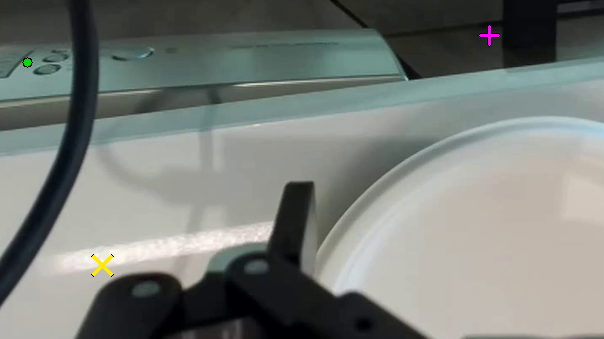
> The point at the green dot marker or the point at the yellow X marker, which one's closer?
the point at the yellow X marker
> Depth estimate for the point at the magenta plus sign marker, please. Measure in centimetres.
41.6 centimeters
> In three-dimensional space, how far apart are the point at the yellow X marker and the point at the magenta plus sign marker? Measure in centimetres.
28.4 centimeters
